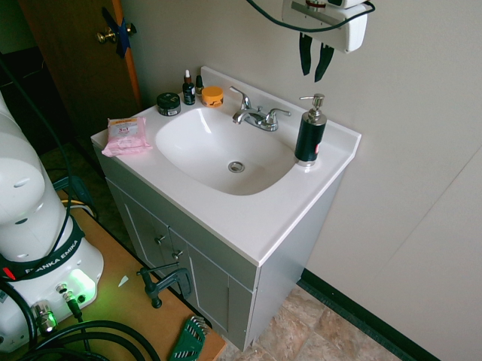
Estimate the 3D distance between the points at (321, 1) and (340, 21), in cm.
5.0
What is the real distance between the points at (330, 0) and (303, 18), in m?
0.095
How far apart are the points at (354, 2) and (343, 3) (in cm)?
1.7
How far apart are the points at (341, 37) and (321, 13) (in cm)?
6.4
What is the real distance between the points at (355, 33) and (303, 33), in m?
0.137
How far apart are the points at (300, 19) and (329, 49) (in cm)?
9.0
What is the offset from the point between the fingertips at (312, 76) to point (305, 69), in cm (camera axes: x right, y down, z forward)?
-1.5, -1.6, 0.2
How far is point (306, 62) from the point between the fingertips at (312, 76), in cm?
3.2
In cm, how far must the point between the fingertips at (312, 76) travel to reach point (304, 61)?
3.9
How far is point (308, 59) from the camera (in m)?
0.669
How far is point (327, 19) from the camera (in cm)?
55.5
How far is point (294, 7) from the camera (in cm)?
60.5
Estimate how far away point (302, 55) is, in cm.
66.2
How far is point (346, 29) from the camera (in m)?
0.524
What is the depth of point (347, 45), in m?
0.539
